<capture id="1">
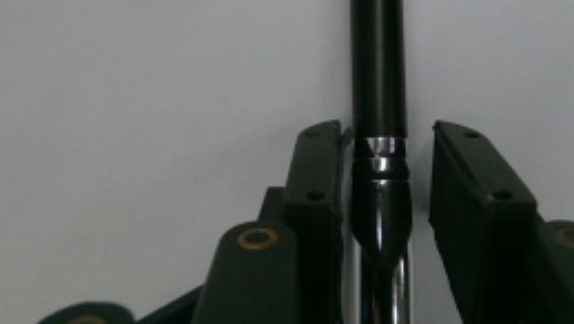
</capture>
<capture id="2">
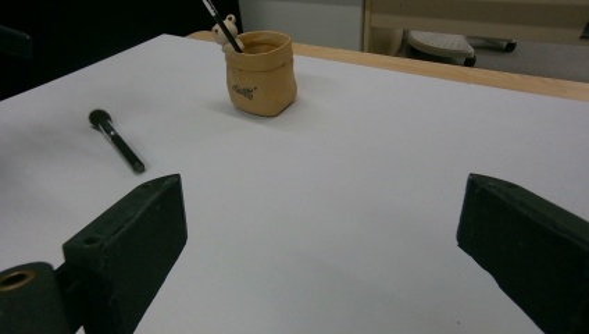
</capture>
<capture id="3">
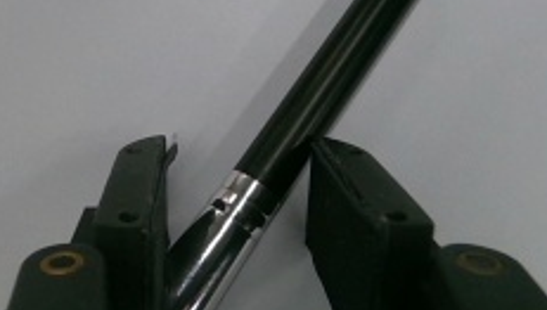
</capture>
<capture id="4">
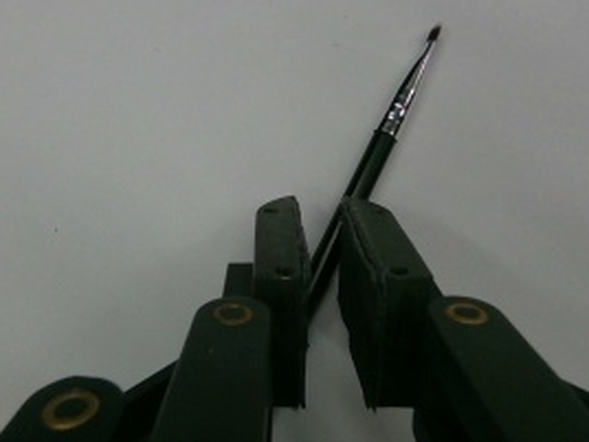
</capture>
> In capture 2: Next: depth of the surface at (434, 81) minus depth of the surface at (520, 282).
Measured from the camera, the surface at (434, 81) sits behind the surface at (520, 282) by 31.6 cm.
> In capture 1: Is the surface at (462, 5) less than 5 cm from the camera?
Nope
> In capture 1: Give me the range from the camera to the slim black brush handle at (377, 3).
The camera sees the slim black brush handle at (377, 3) at a depth of 8.9 cm.
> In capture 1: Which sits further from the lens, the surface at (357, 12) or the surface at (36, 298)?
In terms of distance to the camera, between the surface at (36, 298) and the surface at (357, 12) the larger belongs to the surface at (36, 298).
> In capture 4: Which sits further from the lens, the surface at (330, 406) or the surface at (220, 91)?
From the camera's viewpoint, the farther of the surface at (220, 91) and the surface at (330, 406) is the surface at (220, 91).
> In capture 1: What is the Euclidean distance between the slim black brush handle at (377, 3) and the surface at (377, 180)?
The straight-line distance between the slim black brush handle at (377, 3) and the surface at (377, 180) is 3.4 cm.
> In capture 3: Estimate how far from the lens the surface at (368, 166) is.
The surface at (368, 166) appears at a camera distance of 8.5 cm.
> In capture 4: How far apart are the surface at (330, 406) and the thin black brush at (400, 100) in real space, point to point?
A string stretched from the surface at (330, 406) to the thin black brush at (400, 100) would measure 7.7 cm.
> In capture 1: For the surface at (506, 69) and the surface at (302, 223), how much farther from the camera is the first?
Relative to the surface at (302, 223), the surface at (506, 69) is further back by 3.7 cm.
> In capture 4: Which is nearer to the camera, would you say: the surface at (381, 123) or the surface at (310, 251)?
Comparing the surface at (381, 123) and the surface at (310, 251), the smaller distance from the camera belongs to the surface at (310, 251).
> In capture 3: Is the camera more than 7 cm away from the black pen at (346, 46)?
Yep
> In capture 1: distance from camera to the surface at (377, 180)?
The distance from the camera to the surface at (377, 180) is 8.7 cm.
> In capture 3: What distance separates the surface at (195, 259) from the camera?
The scene depth at the surface at (195, 259) is 8.7 cm.
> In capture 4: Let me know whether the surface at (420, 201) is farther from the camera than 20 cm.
Nope
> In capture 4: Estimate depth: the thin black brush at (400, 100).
The distance from the camera to the thin black brush at (400, 100) is 12.4 cm.
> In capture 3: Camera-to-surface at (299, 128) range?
Seen from the camera, the surface at (299, 128) lies at a depth of 9.5 cm.
